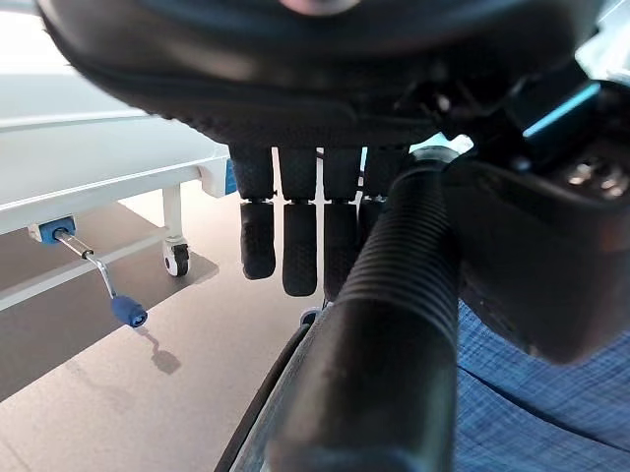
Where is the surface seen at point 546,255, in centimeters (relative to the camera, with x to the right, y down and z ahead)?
(3.6, 0.1, 5.0)

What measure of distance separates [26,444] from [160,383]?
0.18 meters

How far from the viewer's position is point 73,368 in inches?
19.20

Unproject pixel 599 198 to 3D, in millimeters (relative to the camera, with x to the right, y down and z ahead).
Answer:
(39, -7, 43)

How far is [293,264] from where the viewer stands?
0.13m

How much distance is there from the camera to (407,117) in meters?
0.06

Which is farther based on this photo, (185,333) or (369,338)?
(185,333)

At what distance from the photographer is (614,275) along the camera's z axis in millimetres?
46

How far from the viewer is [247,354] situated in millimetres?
584

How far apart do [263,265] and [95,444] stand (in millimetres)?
504

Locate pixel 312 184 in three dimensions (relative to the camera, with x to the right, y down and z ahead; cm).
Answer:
(-0.7, -2.5, 12.1)

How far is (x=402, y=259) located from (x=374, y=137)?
31 mm

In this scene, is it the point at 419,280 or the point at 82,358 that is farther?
the point at 82,358

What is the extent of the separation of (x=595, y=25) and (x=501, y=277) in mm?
48

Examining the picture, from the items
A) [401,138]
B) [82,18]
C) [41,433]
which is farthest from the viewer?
[41,433]

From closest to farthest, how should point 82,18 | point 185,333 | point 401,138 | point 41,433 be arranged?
point 82,18 → point 401,138 → point 41,433 → point 185,333

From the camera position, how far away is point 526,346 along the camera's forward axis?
0.205 ft

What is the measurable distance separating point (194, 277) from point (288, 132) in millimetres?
714

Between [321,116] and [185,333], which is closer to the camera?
[321,116]

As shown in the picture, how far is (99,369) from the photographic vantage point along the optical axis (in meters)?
0.50

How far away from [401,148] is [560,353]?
0.07 m

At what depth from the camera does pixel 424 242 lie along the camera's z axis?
0.198 feet

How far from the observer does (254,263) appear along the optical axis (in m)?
0.13
